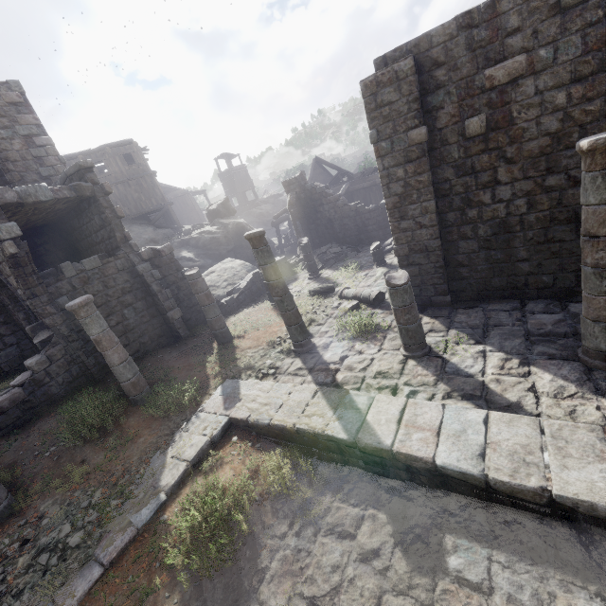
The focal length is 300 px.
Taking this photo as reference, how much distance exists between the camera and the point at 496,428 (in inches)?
188

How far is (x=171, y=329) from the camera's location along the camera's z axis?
1222 cm

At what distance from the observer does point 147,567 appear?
4988 mm

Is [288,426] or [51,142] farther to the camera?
[51,142]

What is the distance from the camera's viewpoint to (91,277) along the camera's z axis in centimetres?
1031

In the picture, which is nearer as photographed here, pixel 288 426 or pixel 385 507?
pixel 385 507

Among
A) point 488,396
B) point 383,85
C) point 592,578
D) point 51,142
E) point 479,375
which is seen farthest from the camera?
point 51,142

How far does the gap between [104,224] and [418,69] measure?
11.1 meters

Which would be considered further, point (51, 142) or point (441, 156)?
point (51, 142)

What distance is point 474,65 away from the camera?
22.0 feet

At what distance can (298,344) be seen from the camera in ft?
30.9

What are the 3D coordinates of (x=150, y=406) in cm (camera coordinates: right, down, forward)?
(-435, 295, 861)

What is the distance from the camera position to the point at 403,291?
6883 mm

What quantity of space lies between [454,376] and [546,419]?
199cm

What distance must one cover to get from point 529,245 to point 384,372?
4964 millimetres

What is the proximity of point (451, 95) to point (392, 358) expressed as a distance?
6451 mm

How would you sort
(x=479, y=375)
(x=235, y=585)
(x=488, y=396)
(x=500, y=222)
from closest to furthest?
(x=235, y=585), (x=488, y=396), (x=479, y=375), (x=500, y=222)

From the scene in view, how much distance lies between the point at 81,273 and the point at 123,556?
842cm

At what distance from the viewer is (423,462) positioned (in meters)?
4.74

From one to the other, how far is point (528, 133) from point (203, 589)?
10689mm

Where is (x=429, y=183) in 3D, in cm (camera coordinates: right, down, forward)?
(329, -312, 789)

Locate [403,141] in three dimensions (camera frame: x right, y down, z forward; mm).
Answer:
(2561, -4100, 7695)

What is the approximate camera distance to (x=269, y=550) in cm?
483
